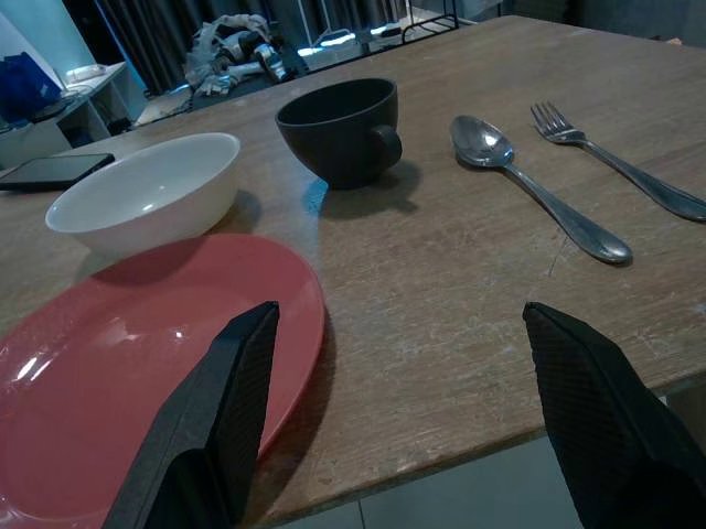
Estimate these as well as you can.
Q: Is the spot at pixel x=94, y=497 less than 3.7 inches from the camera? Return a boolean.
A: False
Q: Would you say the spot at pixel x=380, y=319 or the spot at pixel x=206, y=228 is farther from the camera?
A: The spot at pixel x=206, y=228.
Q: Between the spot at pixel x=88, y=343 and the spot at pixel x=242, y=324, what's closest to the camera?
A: The spot at pixel x=242, y=324.
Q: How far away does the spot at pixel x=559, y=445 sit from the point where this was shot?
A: 3.6 inches.
